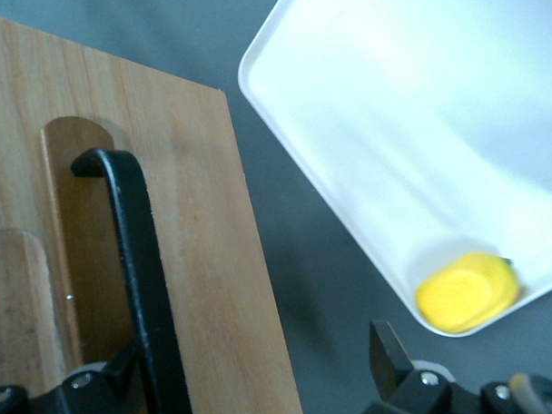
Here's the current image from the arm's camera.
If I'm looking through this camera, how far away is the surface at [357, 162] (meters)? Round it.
Estimated at 0.35 m.
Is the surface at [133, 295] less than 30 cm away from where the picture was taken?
yep
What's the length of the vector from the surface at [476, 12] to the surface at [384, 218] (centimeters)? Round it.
That's roughly 19 cm.
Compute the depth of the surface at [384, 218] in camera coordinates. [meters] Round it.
Maybe 0.34 m.
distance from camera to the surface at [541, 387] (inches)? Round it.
3 in.
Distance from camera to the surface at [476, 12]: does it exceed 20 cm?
yep
